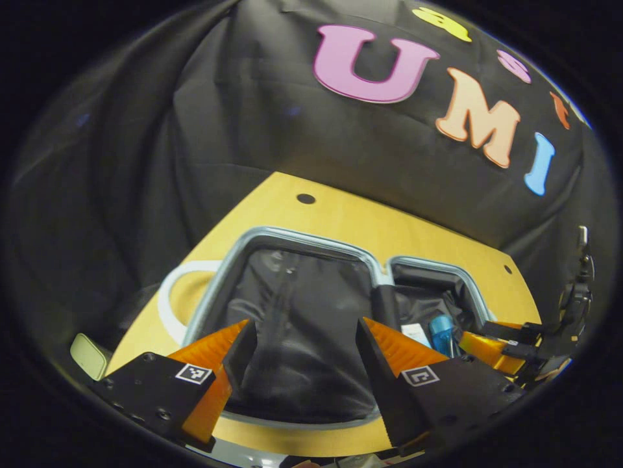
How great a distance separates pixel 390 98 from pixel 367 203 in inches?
14.57

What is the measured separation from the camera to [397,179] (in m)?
0.567

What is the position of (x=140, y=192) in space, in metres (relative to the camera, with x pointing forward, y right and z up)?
(0.467, -0.526, 0.151)

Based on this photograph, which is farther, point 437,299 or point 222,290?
point 437,299

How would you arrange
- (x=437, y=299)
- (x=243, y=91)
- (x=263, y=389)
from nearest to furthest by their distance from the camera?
(x=263, y=389) → (x=437, y=299) → (x=243, y=91)

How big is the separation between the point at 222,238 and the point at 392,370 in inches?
14.60

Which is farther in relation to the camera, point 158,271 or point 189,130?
point 158,271

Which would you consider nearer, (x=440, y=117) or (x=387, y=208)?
(x=440, y=117)

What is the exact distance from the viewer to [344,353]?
205mm

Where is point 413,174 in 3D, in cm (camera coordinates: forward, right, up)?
(54.3, 30.4, 20.2)

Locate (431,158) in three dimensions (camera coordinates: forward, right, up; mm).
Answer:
(491, 344, 249)

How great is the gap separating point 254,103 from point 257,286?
1.821 ft

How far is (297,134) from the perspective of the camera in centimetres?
53.3

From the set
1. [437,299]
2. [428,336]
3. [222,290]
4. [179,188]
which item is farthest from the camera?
[179,188]

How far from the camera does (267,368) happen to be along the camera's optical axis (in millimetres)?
175

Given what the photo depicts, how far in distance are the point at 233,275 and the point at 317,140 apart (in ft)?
1.563

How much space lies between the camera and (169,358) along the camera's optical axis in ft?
0.207

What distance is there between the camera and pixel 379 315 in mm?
237

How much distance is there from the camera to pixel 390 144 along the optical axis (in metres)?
0.497

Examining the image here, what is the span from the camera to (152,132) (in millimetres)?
400

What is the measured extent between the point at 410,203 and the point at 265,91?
588 mm

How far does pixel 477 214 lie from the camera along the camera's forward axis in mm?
567

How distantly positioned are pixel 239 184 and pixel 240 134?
0.196 meters
